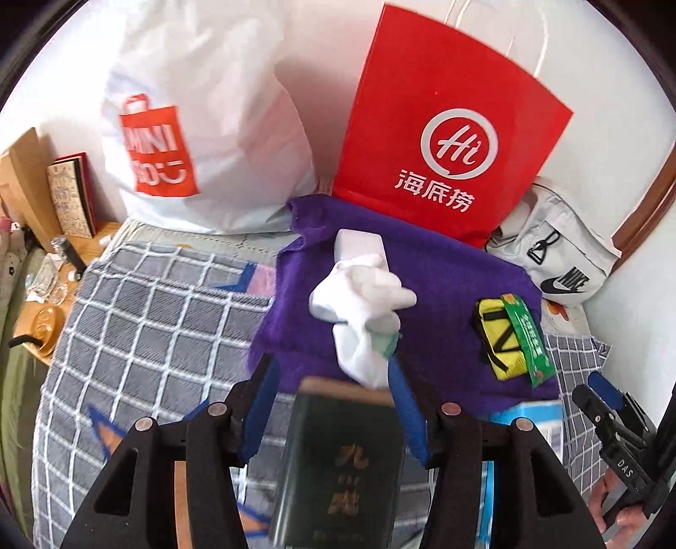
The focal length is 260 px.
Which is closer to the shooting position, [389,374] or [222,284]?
[389,374]

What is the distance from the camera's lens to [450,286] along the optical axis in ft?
1.01

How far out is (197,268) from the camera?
0.807 feet

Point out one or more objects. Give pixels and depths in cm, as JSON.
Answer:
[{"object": "pale block", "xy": [358, 245], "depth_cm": 26.7}, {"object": "white sock", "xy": [358, 313], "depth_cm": 18.1}, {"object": "dark book", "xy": [342, 469], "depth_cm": 13.2}, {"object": "purple towel", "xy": [443, 286], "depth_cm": 30.6}, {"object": "checked bedcover", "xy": [140, 320], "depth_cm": 20.3}]

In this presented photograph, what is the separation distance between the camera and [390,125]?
211 millimetres

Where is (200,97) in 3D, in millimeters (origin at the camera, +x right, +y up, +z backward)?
(-89, 132, -120)

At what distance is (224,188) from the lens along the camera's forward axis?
198 mm

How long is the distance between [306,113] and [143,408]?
1.260ft

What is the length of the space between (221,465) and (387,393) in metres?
0.13

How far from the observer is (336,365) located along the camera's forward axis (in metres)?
0.18

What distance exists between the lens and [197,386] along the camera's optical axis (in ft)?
0.62

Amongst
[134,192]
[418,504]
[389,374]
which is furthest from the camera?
[134,192]

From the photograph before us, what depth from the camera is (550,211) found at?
0.26 meters

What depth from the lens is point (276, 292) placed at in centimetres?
23.5

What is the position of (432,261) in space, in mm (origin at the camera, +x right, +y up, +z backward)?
(128, 41, -320)

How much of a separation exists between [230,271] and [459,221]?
27.7 cm

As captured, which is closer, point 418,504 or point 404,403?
point 404,403

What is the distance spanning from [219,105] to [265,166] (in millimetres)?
76
